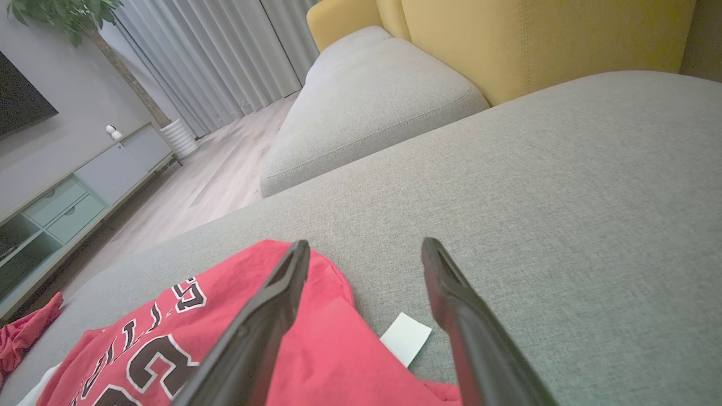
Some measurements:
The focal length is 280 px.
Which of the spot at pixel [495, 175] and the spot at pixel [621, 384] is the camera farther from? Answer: The spot at pixel [495, 175]
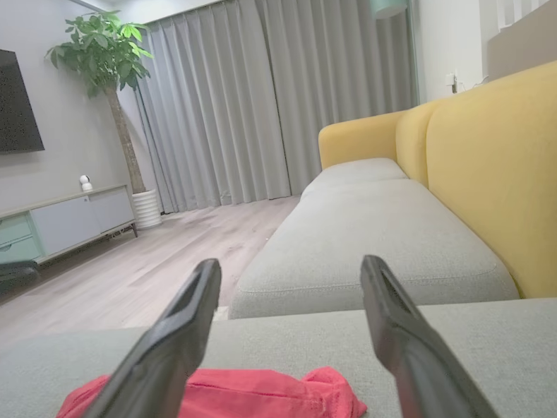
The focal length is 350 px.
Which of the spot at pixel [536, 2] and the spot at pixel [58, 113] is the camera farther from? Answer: The spot at pixel [58, 113]
